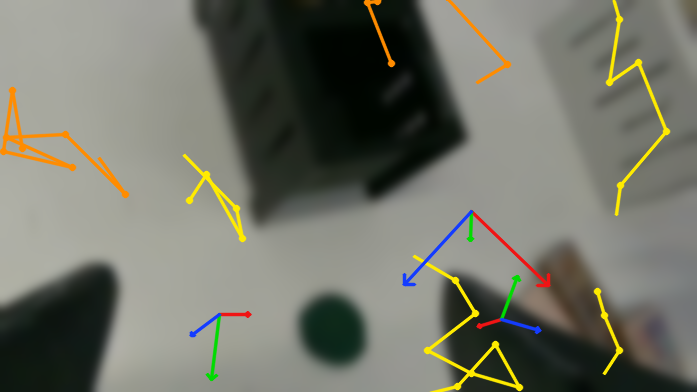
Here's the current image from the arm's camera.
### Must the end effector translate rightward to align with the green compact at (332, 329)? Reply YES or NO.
YES

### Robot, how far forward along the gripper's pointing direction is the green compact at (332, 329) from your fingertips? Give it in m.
0.137m

